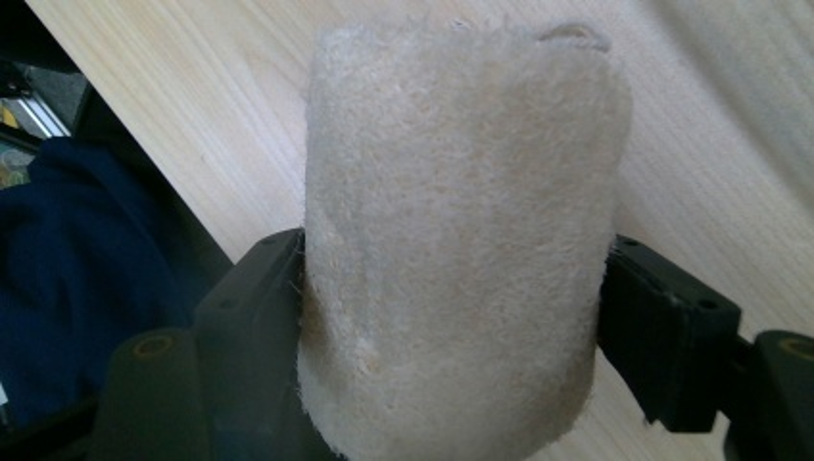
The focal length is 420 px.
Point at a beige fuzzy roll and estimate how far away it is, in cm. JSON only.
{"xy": [461, 231], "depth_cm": 6.6}
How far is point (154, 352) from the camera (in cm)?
6.3
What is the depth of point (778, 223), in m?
0.111
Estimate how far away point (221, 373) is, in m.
0.067
